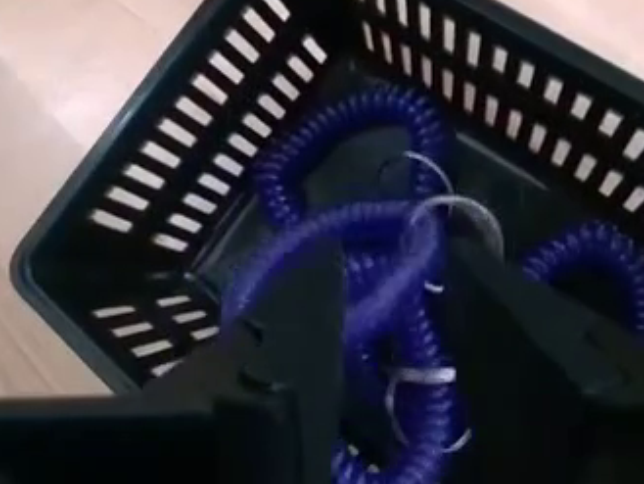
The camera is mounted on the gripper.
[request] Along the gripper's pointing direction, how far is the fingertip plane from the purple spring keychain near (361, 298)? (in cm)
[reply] 2.8cm.
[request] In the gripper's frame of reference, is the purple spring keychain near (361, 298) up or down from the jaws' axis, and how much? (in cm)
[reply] 2.6cm down.
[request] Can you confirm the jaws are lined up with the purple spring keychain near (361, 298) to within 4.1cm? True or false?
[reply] True.
